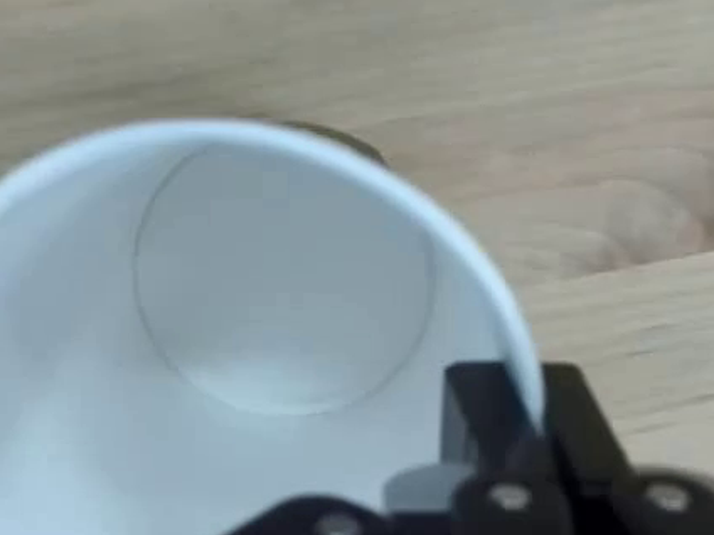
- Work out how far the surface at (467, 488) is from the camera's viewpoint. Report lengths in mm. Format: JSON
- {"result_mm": 129}
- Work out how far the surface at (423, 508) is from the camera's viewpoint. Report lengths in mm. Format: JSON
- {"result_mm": 135}
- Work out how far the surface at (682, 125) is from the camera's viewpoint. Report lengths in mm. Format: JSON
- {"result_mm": 279}
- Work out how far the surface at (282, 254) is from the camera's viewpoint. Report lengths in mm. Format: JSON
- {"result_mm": 252}
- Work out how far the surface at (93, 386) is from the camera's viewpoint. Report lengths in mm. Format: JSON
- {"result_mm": 227}
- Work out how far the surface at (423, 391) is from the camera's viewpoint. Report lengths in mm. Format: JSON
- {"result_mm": 250}
